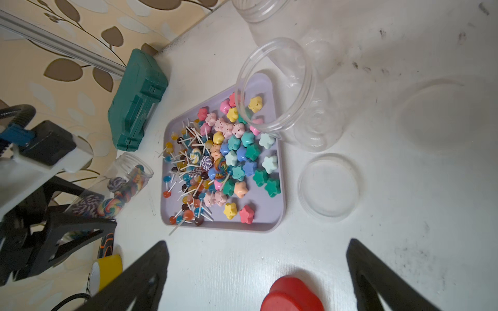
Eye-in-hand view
Prompt: How far are the pincers' tips from the lid at (327, 184), in metres?
Response: 0.14

Prompt: left or right of the gripper, the jar at (301, 97)?
Response: right

Prompt: Need the left-right offset of the tray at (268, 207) wrt the fingertips. Answer in metres. Positive means right.
Response: 0.02

Prompt: What's the forward offset of the jar at (301, 97) from the fingertips along the tool axis, in metres?
Response: 0.06

